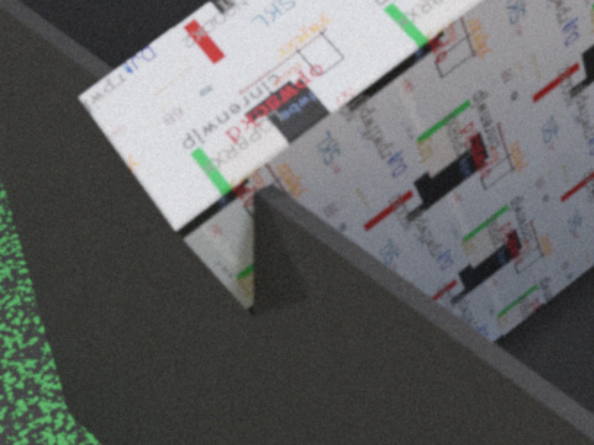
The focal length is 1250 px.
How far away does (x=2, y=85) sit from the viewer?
39.6 centimetres

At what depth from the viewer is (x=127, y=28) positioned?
44.0 cm

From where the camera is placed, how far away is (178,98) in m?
0.319

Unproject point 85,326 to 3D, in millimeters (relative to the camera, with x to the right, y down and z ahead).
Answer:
(-76, 37, 458)

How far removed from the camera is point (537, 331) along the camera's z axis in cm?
55.3

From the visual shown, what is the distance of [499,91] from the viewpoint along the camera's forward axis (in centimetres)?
33.6

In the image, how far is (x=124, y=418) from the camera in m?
0.481

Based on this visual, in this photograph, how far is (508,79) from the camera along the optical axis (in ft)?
1.097

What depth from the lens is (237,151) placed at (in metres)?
0.306

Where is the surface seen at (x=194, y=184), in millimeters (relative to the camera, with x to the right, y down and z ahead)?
(-24, -9, 305)

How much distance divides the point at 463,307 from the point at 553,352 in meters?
0.149

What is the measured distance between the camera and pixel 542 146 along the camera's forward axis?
368mm

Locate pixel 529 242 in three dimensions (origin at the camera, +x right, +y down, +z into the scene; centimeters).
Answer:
(7.6, 0.7, 40.5)
